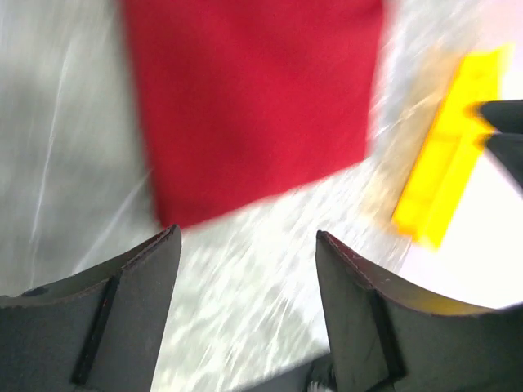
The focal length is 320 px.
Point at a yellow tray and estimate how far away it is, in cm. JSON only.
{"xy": [453, 146], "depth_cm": 55.3}
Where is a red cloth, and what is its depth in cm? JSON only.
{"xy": [253, 86], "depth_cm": 20.0}
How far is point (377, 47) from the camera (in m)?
0.29
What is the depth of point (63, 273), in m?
0.18
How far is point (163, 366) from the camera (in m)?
0.27
